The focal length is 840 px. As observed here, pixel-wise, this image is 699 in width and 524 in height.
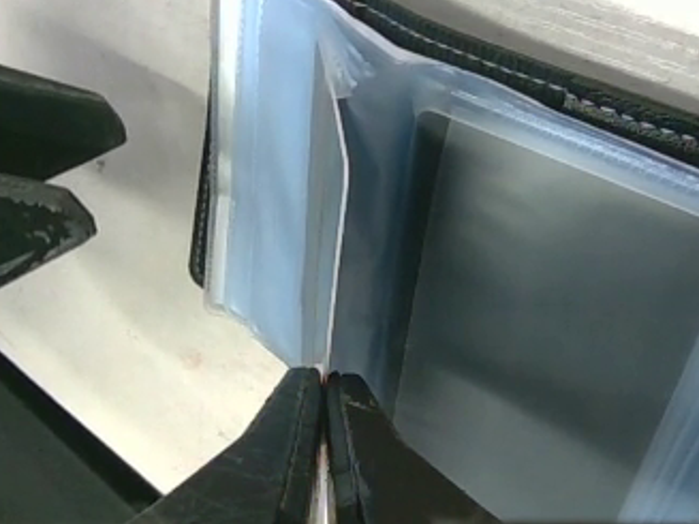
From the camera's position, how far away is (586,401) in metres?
0.16

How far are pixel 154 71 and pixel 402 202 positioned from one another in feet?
0.31

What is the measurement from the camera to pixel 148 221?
0.26 meters

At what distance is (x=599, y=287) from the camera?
15.1cm

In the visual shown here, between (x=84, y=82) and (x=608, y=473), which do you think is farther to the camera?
(x=84, y=82)

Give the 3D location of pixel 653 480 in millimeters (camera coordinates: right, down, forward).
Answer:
(55, 40, 152)

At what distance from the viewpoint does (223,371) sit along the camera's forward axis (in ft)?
0.82

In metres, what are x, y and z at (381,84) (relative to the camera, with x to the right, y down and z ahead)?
(0.006, -0.034, 0.161)

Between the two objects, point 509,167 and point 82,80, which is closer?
point 509,167

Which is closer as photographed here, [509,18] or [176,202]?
[509,18]

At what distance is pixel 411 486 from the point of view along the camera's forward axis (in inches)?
3.56

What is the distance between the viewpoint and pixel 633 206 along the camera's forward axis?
141 millimetres

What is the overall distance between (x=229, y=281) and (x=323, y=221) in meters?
0.05

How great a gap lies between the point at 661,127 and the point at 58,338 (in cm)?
25.0

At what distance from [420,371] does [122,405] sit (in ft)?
0.49

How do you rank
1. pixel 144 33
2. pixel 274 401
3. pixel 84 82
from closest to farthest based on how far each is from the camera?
pixel 274 401 → pixel 144 33 → pixel 84 82

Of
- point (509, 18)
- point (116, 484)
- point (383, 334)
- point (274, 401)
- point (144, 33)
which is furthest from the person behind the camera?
point (116, 484)

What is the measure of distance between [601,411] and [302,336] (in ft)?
0.23

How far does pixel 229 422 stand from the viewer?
25.7 centimetres

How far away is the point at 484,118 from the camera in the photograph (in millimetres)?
158

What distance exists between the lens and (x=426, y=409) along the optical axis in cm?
19.3

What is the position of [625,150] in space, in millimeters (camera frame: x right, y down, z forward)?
(45, -18, 139)

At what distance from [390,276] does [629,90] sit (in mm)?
62
